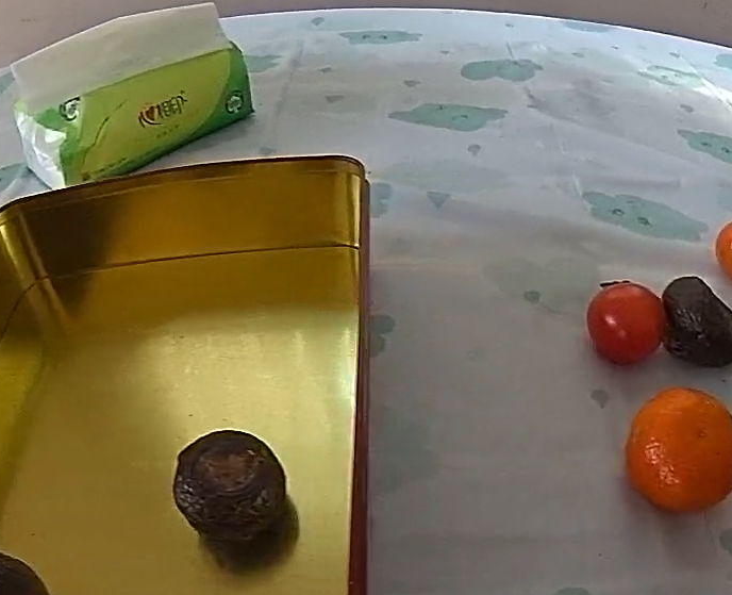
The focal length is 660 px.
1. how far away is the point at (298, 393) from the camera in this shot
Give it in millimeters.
About 240 mm.
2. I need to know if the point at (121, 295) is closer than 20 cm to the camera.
No.
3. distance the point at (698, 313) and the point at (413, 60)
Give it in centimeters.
About 34.3 cm.
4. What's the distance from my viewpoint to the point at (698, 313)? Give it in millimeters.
About 229 mm.
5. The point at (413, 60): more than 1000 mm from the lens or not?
No.
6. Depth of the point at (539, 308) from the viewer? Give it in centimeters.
About 27.0 cm.
